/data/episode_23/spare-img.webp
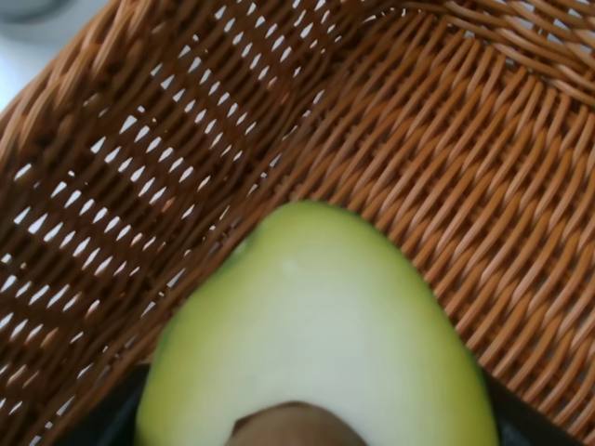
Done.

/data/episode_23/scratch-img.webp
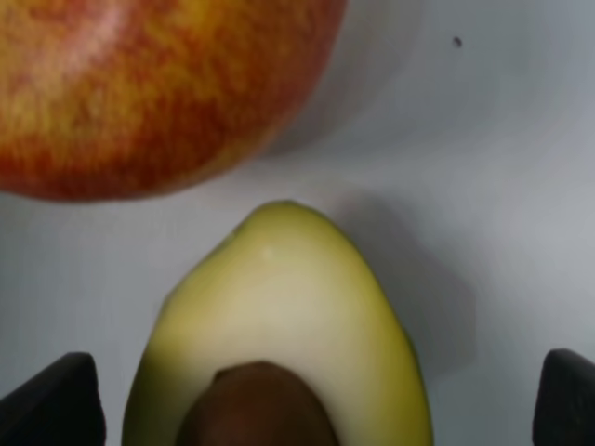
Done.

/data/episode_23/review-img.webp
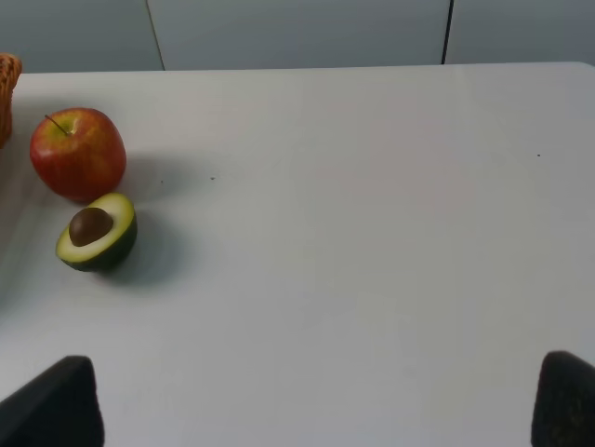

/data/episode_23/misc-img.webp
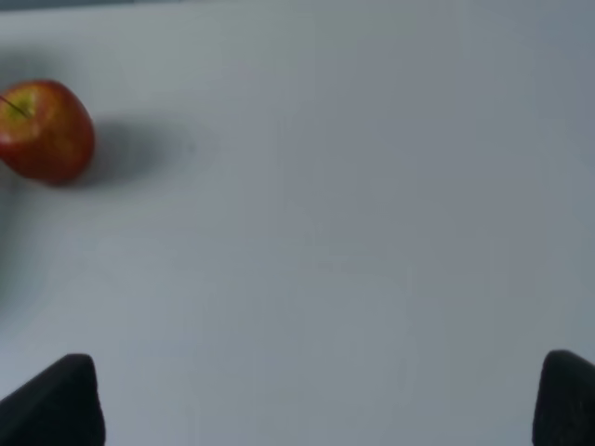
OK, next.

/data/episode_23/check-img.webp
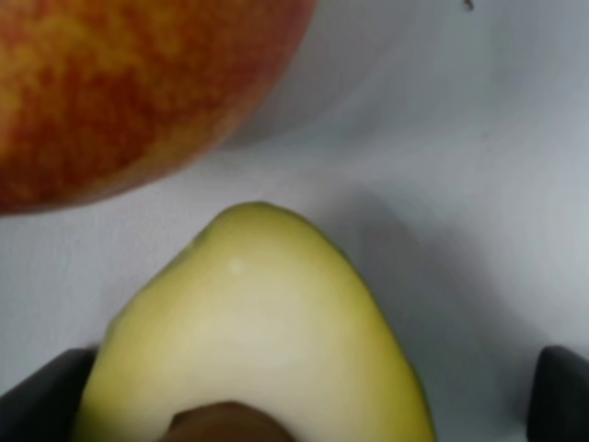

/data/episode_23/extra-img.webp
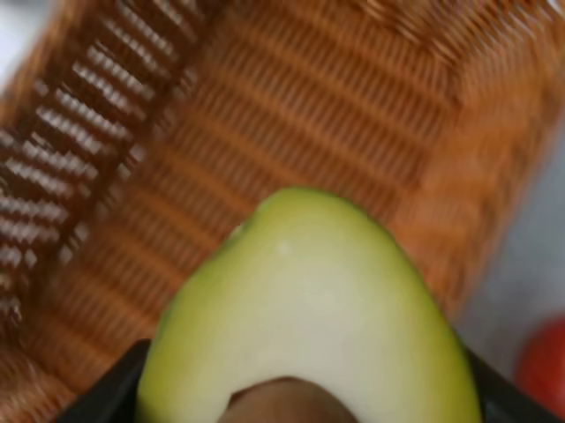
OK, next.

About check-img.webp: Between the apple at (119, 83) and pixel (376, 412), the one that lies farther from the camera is pixel (376, 412).
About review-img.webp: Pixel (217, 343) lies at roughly 42.1 cm from the camera.
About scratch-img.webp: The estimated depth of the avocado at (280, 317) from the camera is 11.6 cm.
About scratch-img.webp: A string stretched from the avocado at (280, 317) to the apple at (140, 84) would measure 6.2 cm.
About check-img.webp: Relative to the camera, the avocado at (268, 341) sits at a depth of 9.2 cm.
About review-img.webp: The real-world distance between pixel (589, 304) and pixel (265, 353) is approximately 24.5 cm.
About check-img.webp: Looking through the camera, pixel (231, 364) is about 9.3 cm away.
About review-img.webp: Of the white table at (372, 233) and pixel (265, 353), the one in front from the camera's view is pixel (265, 353).
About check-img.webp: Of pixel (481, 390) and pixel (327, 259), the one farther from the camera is pixel (481, 390).
